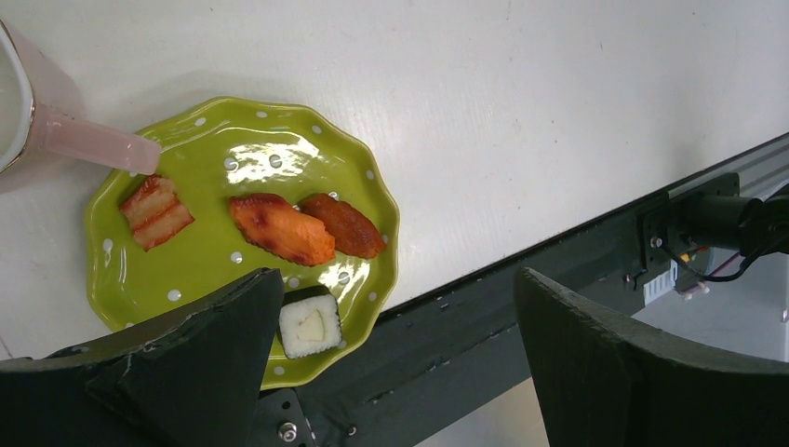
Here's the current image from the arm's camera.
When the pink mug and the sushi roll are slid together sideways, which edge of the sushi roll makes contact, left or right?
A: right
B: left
B
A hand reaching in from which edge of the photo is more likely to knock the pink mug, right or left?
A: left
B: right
A
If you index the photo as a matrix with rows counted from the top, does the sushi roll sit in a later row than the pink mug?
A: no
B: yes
B
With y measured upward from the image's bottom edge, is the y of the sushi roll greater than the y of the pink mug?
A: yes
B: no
B
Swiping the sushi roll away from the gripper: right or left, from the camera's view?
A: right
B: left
B
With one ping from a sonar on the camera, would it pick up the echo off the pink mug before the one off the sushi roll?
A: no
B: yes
B
